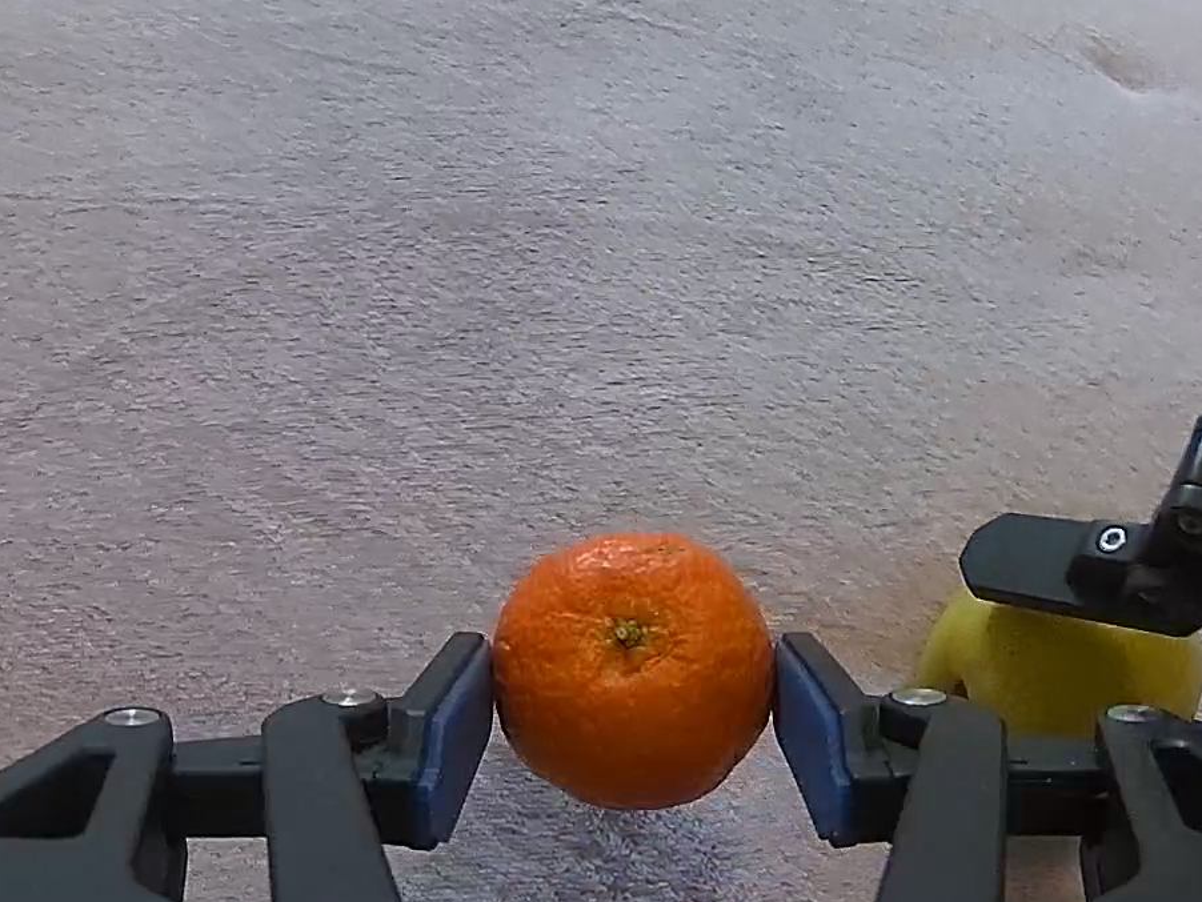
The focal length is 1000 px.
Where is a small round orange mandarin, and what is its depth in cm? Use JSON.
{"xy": [634, 670], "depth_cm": 13.3}
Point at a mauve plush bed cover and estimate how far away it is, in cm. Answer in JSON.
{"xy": [505, 91], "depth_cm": 32.1}
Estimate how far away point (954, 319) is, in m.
0.288
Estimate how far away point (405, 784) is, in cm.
10.1
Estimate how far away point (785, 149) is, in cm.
32.2
